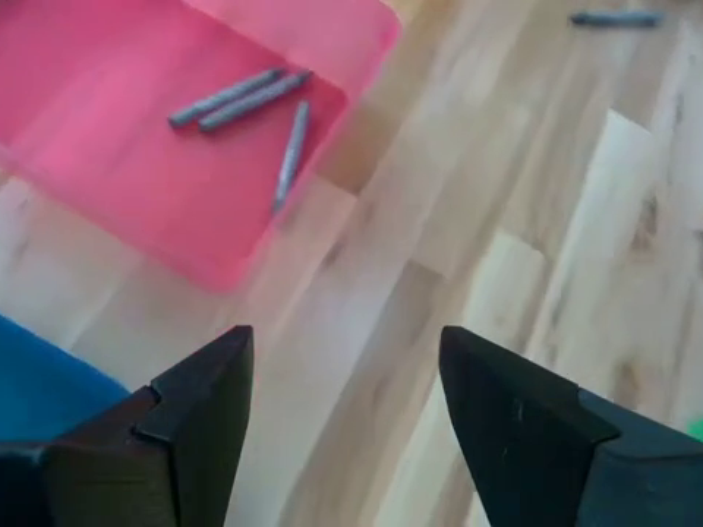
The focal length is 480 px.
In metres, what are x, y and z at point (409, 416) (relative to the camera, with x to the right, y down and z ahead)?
(0.031, 0.084, 0.263)

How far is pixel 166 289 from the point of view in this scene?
25.6 centimetres

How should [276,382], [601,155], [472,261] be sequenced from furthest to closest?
[601,155] > [472,261] > [276,382]

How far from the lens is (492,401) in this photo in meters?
0.085

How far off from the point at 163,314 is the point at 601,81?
370 millimetres

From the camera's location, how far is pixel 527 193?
33.4 centimetres

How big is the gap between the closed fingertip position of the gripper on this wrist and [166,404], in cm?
5.2

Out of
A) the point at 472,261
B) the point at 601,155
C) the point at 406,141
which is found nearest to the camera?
the point at 472,261

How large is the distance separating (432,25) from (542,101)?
101 millimetres

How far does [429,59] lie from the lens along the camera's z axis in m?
0.358

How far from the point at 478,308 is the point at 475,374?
212 mm

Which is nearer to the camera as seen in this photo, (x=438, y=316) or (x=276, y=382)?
(x=276, y=382)

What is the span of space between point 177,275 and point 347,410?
0.120 meters

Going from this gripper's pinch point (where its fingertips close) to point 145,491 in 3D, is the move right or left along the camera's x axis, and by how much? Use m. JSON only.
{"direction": "left", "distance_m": 0.023}

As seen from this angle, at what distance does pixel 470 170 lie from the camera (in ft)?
1.084

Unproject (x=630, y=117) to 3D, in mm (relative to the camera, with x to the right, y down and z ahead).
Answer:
(213, -112, 381)

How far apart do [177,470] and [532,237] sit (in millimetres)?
302

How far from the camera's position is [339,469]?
0.245 m

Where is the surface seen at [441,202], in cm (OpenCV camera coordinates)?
(5.8, -4.0, 31.6)

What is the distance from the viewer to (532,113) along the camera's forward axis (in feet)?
1.183

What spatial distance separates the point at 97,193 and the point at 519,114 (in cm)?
29.3

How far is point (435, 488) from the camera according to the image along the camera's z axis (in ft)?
0.830

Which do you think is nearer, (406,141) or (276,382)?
(276,382)

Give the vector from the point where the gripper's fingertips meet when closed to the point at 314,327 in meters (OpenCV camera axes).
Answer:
(-0.023, 0.016, 0.158)

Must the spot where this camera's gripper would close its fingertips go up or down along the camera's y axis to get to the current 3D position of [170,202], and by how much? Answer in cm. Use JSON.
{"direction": "up", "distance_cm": 5.6}

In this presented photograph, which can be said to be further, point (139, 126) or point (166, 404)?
point (139, 126)

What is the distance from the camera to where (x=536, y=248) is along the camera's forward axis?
0.320m
